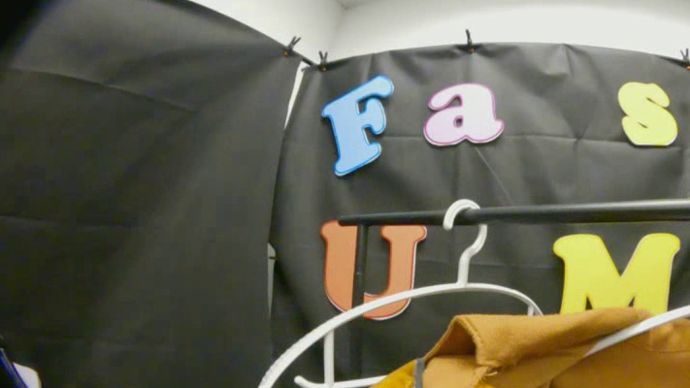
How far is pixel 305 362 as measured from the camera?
816 mm

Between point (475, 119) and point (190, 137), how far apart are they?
77.0cm

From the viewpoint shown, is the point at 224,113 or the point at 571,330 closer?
the point at 571,330

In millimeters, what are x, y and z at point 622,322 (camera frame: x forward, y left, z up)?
(108, -149, -81)

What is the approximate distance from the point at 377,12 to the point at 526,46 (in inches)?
49.50

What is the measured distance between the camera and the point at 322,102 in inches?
40.15

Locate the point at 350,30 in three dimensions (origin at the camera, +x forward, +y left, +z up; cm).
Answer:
(170.4, 5.0, 113.9)

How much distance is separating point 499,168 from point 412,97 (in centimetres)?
34.7

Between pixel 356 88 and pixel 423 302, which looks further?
pixel 356 88

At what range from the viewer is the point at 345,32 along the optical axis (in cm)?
172.4

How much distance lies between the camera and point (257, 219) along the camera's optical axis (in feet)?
2.96

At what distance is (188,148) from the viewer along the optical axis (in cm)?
77.7

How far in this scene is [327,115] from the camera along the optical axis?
38.83 inches

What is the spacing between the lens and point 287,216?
93.7 cm

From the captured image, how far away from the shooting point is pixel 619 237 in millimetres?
500

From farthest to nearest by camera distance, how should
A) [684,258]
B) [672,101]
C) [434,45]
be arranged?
1. [434,45]
2. [672,101]
3. [684,258]

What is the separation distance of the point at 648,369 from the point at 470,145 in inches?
28.61

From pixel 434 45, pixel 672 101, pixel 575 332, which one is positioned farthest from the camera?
pixel 434 45

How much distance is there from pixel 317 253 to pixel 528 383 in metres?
0.81

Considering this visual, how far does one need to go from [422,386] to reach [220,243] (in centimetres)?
80.3

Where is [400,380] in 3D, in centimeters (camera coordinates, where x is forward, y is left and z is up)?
(11.3, -1.8, -9.1)

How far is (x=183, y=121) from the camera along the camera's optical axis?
769 mm

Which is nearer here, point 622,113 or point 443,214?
point 443,214
